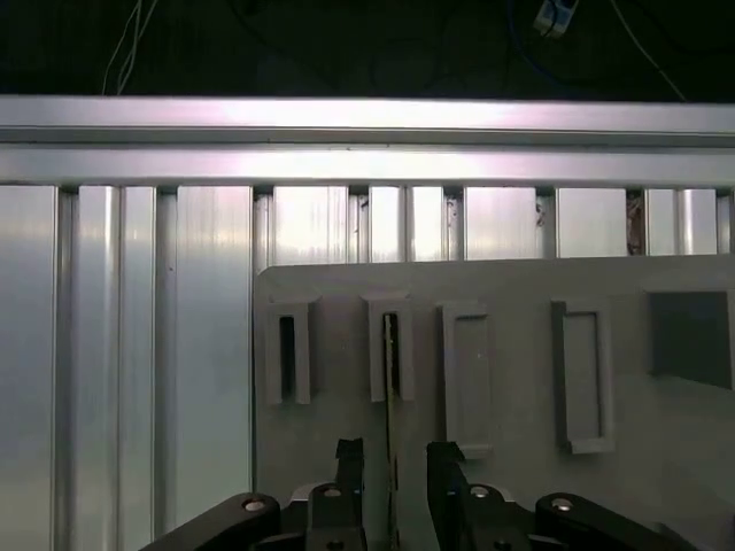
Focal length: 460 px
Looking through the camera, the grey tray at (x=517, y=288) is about 184 mm away.
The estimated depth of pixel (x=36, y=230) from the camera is 186 mm.
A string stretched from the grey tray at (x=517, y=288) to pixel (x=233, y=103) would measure 140 mm.
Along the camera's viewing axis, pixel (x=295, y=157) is 192 mm out.
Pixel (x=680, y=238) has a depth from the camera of 196 mm.
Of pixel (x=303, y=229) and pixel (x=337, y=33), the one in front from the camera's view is pixel (x=303, y=229).
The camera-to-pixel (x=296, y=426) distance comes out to 181 mm.
